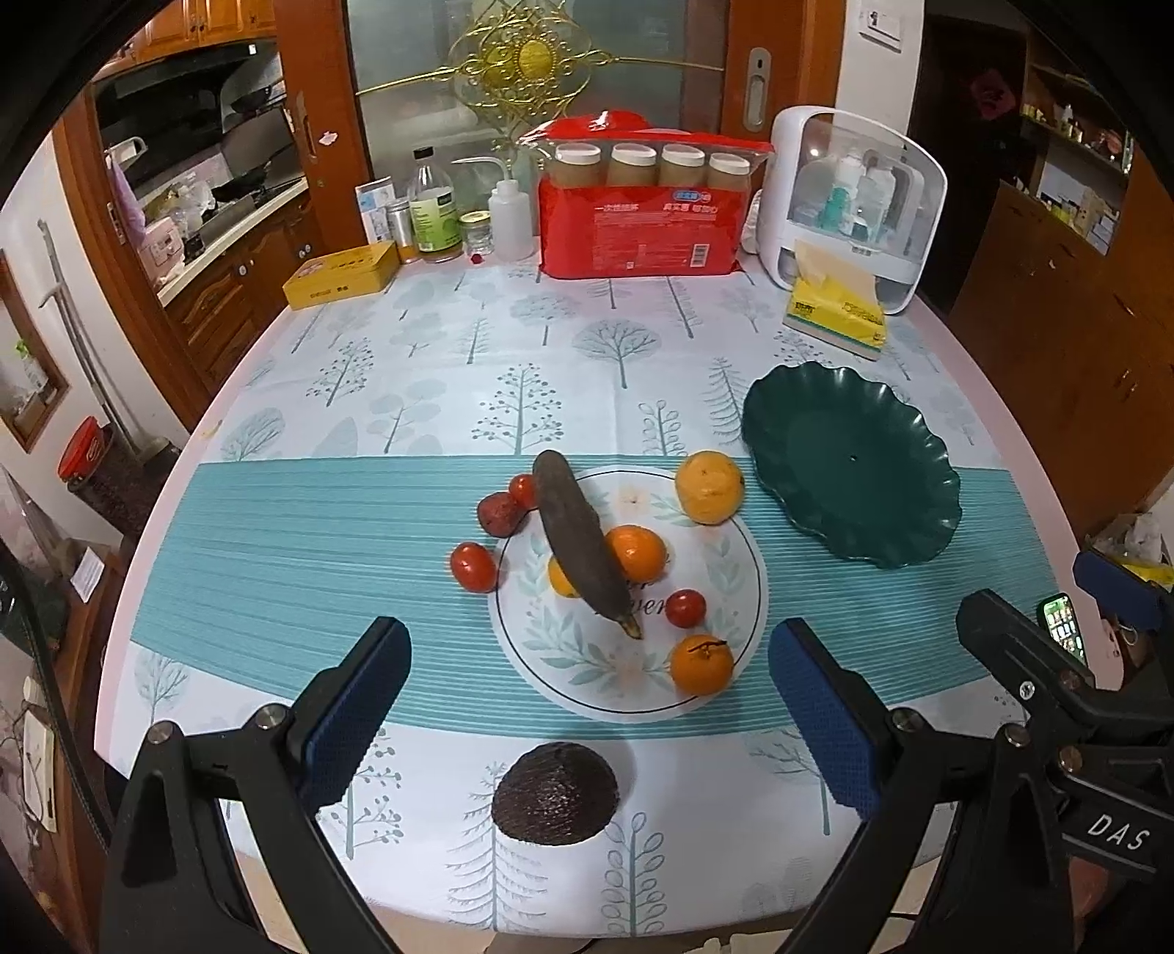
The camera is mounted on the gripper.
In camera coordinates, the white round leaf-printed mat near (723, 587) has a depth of 0.309 metres.
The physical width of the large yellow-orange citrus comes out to 0.051 metres.
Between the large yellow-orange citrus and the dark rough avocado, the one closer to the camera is the dark rough avocado.
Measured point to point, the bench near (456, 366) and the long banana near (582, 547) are 0.292 metres apart.
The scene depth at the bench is 0.459 metres.
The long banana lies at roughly 0.266 metres from the camera.
